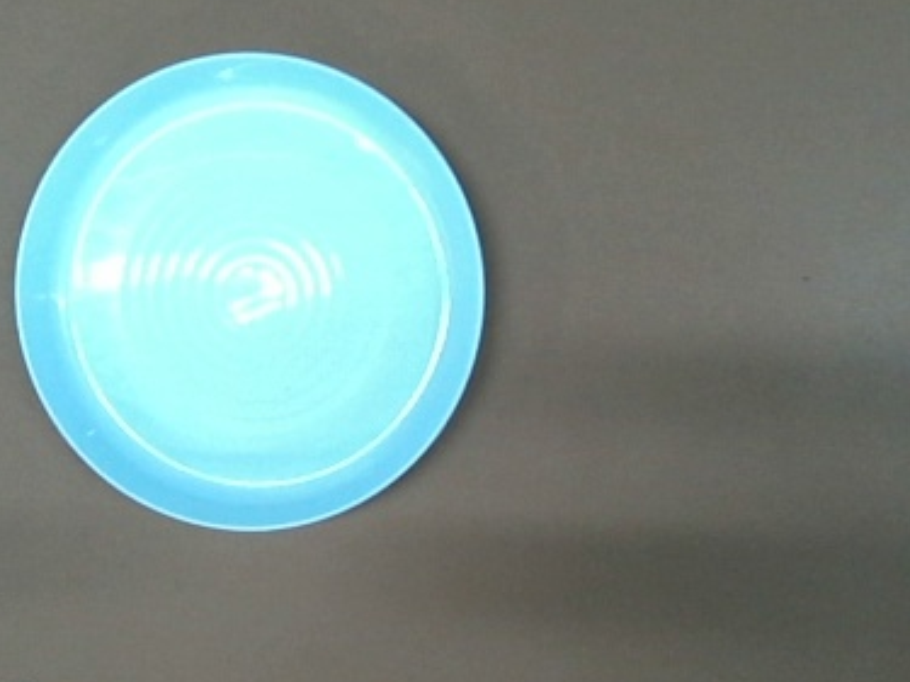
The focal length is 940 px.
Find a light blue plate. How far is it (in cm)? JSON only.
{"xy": [253, 256], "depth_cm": 37.8}
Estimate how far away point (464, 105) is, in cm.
37.2
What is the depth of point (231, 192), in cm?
37.7
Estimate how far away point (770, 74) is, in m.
0.362
